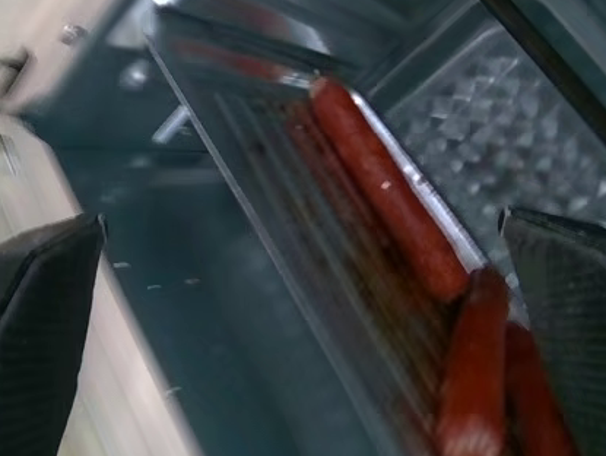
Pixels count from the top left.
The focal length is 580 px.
Operator: Could you figure out which of the point at (459, 138) and the point at (586, 333) is farther away?
Robot: the point at (459, 138)
Operator: Find the depth of the point at (554, 291).
Robot: 8.9 cm
Operator: Depth of the point at (573, 404) from the viewer?
Robot: 8.5 cm
Operator: Tell me the distance between the camera and the point at (593, 333).
Robot: 7.8 cm
Operator: what depth is the point at (67, 231) at
Robot: 8.6 cm
Operator: Can you tell how far the point at (587, 247) is from the camera?
Robot: 8.0 cm
Operator: what is distance between the point at (67, 231) and the point at (573, 404)
Robot: 7.8 cm
